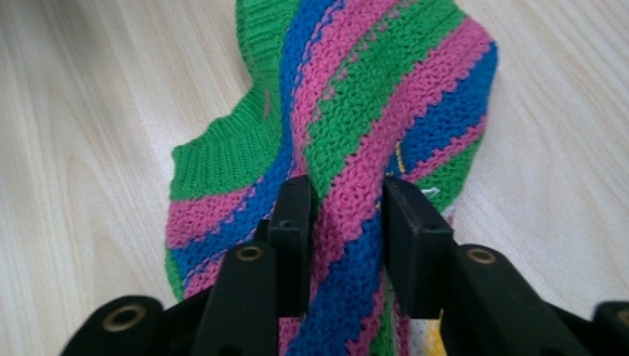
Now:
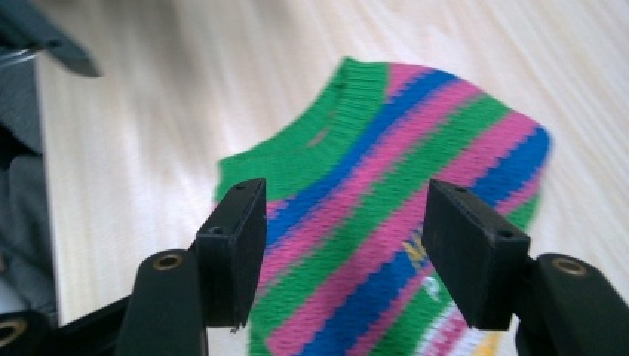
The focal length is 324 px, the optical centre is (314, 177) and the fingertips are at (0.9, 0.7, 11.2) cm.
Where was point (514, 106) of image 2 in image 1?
[468, 11]
